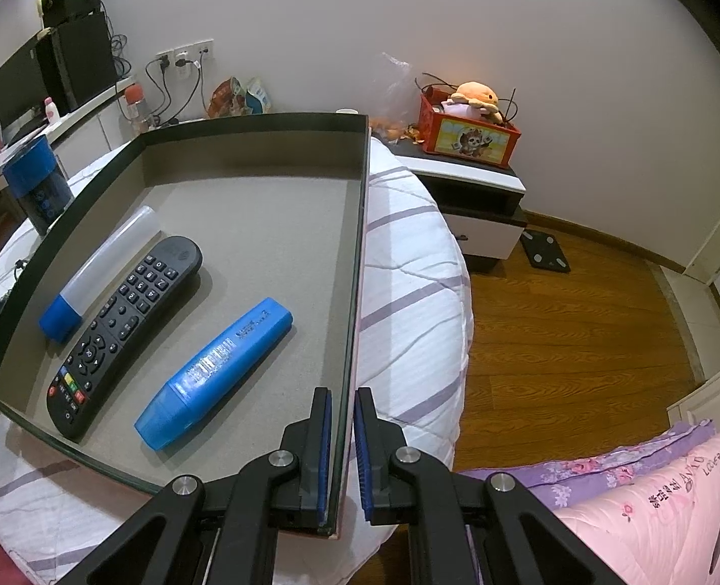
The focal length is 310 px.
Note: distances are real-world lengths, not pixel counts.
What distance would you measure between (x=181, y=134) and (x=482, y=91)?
101.0 centimetres

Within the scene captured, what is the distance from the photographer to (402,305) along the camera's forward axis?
0.627 ft

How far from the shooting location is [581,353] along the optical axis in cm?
102.8

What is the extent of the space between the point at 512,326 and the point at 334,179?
3.361 ft

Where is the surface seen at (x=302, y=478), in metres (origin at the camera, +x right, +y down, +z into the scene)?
(-0.014, 0.048, 0.069)

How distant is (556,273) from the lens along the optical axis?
1.294 m

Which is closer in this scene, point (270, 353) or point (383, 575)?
point (270, 353)

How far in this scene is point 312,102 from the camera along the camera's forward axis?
1.029m

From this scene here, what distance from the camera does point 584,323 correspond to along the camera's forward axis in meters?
1.128

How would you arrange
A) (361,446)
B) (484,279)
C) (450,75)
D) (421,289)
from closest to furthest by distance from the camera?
1. (361,446)
2. (421,289)
3. (450,75)
4. (484,279)

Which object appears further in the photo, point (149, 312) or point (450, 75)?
point (450, 75)

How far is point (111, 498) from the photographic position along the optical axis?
0.321 ft

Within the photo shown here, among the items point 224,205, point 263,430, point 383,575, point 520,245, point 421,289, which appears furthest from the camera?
point 520,245

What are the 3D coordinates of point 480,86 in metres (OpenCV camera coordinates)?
(0.432, -0.728, 0.858)

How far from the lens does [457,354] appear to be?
18.1 cm

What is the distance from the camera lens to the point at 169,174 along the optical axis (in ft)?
0.879

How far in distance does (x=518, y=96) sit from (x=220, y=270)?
51.44 inches

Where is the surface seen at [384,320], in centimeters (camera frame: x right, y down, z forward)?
(1.5, 1.6, 18.4)

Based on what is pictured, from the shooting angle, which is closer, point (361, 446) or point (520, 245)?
point (361, 446)

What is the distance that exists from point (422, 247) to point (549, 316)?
1.171 meters

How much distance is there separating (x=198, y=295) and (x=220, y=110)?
3.585 feet

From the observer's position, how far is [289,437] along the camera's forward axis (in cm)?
8.7

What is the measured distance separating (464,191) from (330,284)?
37.71 inches
